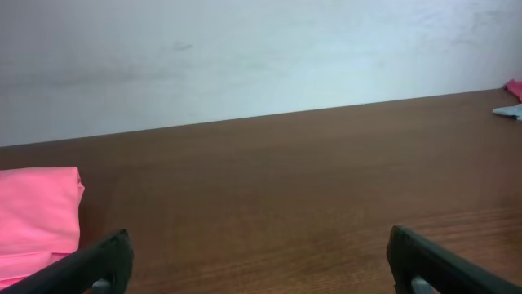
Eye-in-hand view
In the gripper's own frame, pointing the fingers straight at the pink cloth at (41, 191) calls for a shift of 27 centimeters left and 12 centimeters down.
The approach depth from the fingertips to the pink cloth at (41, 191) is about 19 centimeters.
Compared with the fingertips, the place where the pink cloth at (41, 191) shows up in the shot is higher.
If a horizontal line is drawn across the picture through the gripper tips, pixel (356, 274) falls below it.
